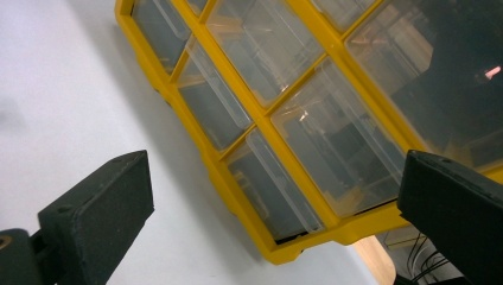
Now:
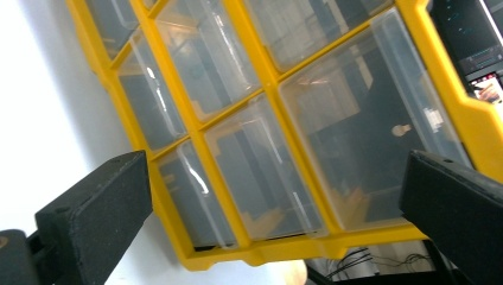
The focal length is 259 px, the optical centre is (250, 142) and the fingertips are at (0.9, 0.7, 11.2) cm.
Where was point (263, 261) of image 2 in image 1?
[357, 238]
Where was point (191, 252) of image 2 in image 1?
[273, 245]
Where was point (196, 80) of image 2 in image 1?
[250, 74]
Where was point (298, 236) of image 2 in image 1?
[389, 204]
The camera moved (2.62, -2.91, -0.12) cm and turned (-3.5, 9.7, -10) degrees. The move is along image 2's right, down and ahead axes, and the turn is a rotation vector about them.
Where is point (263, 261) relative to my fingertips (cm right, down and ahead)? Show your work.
Match in image 1: (357, 238)
Lens distortion: small
With the camera's turn undone = (357, 238) rotated by (3.5, -9.7, 10) degrees = (292, 229)
Disparity in y = 229 - 261 = -32 px
Pixels from centre = 229 - 142 = 87 px
Depth = (focal length * move down - pixels from centre * move ahead) / disparity = (259 * (-2.91) - 87 * (-0.12)) / (-32) = (-753.69 - (-10.44)) / (-32) = -743.25 / (-32) = 23.2 cm
Right of the camera = (x - centre x) * depth / focal length = (263 - 250) * 23.2 / 259 = 1.2 cm
Down from the camera = (y - centre y) * depth / focal length = (261 - 142) * 23.2 / 259 = 10.7 cm
Offset = (right, down, depth) - fingertips = (1.2, 10.7, 23.2) - (0.9, 0.7, 11.2) = (0.3, 10.0, 12.0) cm
Between the fingers? no
